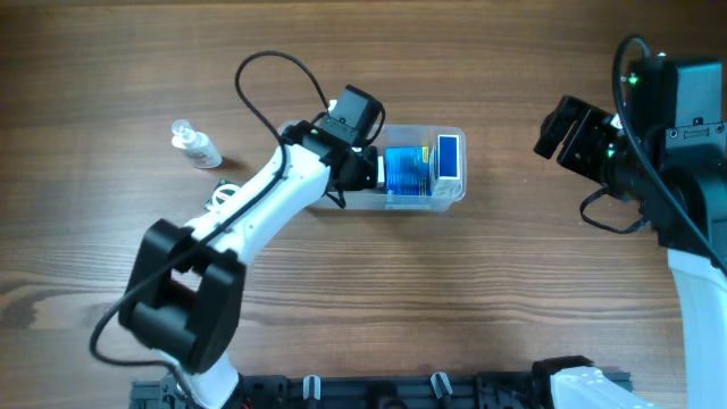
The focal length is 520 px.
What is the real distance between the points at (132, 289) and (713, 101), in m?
0.497
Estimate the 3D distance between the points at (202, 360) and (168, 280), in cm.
9.1
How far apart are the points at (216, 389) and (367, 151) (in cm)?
38.3
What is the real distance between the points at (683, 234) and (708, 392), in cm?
12.0
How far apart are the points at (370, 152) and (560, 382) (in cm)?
40.2
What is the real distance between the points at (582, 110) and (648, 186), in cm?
16.6
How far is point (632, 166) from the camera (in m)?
0.442
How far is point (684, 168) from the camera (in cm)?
36.4
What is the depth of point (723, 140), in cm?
39.8
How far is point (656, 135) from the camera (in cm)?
41.6
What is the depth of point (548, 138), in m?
0.548
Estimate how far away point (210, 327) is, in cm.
44.4
